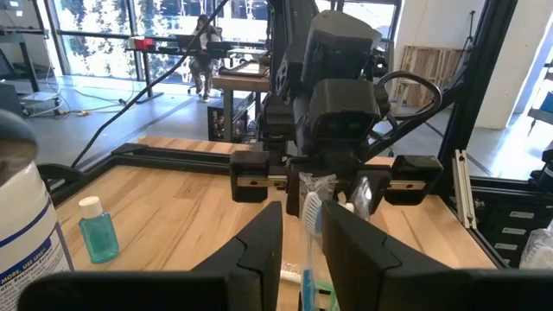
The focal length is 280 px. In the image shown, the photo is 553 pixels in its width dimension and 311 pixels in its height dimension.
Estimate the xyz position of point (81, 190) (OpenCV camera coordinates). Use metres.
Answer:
(-0.376, 0.062, 0.530)

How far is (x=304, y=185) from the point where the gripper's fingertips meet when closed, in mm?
116

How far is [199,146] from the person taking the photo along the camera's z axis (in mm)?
746

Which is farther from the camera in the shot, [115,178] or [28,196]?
[115,178]

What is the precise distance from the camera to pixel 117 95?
13.189 feet

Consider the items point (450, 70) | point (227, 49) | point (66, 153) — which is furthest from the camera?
point (450, 70)

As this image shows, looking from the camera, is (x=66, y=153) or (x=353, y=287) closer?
(x=353, y=287)

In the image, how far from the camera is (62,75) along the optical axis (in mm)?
4163

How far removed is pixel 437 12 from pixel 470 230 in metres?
4.15

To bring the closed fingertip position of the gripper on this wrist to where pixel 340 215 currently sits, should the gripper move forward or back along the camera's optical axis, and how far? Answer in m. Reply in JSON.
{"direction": "back", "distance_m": 0.020}

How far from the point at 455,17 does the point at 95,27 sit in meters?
5.00

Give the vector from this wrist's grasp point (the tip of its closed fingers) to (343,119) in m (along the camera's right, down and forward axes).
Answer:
(0.042, -0.050, 0.113)

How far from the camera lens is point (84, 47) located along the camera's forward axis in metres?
4.15

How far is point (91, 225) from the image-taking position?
0.35 meters

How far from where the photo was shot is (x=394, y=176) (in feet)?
0.84

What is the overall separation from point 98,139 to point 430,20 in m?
4.27

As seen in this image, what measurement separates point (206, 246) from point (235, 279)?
412 mm

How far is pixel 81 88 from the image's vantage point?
422.3 cm

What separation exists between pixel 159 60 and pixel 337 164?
439.9 cm

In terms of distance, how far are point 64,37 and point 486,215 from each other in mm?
5420

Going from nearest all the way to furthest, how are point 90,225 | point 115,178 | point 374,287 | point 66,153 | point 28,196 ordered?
point 374,287, point 28,196, point 90,225, point 115,178, point 66,153

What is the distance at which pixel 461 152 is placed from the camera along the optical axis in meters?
0.54

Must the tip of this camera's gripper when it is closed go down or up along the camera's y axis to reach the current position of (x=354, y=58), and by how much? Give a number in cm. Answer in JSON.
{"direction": "up", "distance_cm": 11.0}

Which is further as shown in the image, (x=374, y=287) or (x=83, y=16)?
(x=83, y=16)

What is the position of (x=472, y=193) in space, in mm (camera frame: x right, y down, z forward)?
(405, 73, 579)

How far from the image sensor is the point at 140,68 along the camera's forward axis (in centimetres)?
416.3

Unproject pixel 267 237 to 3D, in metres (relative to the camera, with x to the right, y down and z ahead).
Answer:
(-0.003, 0.021, 0.074)
